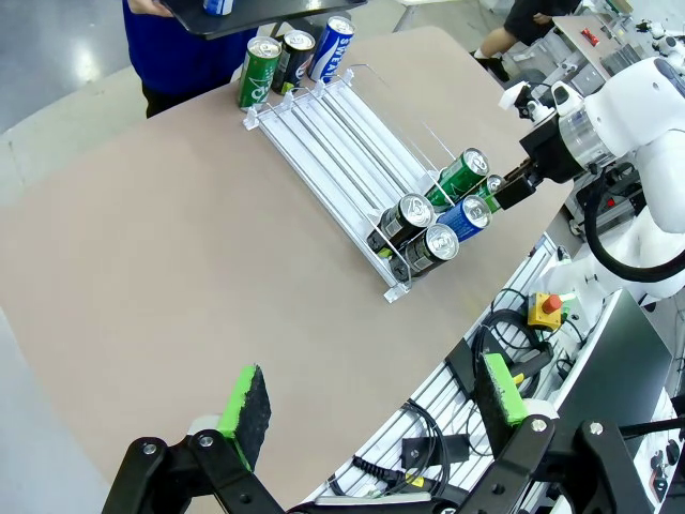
(1) What's the depth to the surface at (x=610, y=66) in inches? Leave out the unit.
Solution: 53.6
(2) What's the depth to the surface at (x=106, y=111) in inches? Leave out the unit.
Solution: 55.2
(3) What's the depth to the surface at (x=589, y=278) in inches? Leave out the unit.
Solution: 31.1
